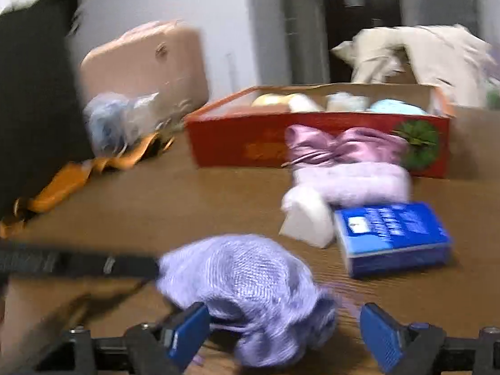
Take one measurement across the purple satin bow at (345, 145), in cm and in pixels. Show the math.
Actual size ≈ 12.3 cm
Opposite edges: (287, 145), (407, 145)
Apparent size = 407 - 287 = 120 px
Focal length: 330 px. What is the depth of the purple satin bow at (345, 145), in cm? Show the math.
Depth = focal length * actual size / apparent size = 330 * 12.3 / 120 = 33.8 cm
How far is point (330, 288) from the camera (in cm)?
21.6
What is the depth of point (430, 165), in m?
0.330
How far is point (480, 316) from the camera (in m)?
0.175
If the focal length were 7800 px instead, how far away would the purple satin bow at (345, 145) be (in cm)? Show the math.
Depth = focal length * actual size / apparent size = 7800 * 12.3 / 120 = 799.5 cm
